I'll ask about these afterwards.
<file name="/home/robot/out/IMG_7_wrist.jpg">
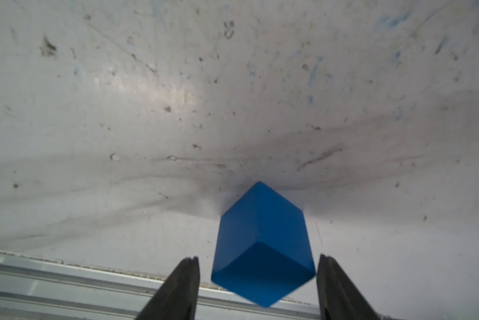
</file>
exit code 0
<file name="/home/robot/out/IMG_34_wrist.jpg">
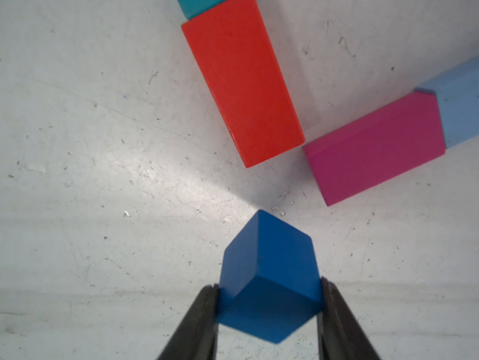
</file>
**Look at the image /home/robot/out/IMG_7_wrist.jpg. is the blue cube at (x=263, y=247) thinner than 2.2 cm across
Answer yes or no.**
No

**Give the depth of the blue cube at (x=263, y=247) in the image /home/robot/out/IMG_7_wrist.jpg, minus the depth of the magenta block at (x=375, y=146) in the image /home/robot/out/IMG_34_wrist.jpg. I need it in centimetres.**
-2.8 cm

